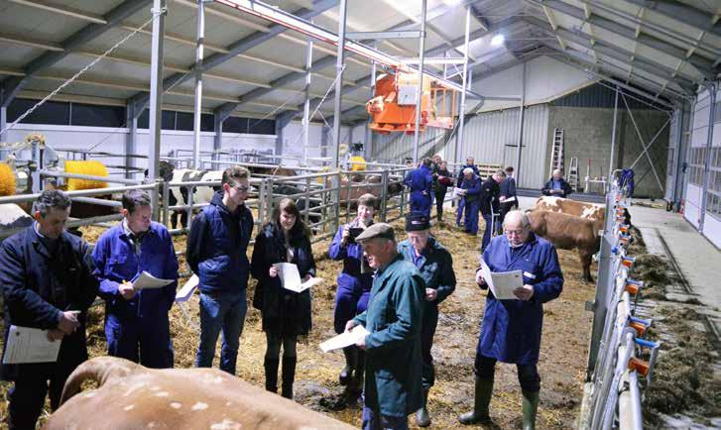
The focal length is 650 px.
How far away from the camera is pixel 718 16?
32.6ft

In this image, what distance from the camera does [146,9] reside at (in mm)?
14914

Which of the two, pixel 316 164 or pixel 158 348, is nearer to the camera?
pixel 158 348

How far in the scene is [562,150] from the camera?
29.8m

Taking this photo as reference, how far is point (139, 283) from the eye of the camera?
369 cm

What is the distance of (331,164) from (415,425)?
820 cm

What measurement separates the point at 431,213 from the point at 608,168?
1549 cm

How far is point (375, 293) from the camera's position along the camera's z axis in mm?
3393

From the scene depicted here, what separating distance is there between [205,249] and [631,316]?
2639 millimetres

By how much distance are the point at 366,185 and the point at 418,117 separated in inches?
176

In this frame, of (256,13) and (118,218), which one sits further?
(256,13)

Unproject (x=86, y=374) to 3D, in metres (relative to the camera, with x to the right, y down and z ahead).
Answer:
(-1.05, 0.61, 2.50)

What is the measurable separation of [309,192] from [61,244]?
271 inches

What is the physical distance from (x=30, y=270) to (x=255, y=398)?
5.74 ft

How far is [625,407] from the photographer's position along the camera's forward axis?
249 cm

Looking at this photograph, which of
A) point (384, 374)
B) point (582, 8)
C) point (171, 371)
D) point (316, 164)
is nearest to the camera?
point (171, 371)

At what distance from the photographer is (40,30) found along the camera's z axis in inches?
554

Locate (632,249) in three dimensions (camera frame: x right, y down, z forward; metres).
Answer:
(5.10, 0.64, 12.23)

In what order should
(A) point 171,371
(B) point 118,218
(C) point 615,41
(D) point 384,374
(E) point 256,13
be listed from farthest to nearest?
1. (C) point 615,41
2. (E) point 256,13
3. (B) point 118,218
4. (D) point 384,374
5. (A) point 171,371

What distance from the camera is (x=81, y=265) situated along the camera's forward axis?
352 centimetres

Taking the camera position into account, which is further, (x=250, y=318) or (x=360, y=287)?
(x=250, y=318)

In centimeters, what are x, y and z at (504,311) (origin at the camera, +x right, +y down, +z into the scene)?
(96, 65, 435)

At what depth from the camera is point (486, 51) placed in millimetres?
28562
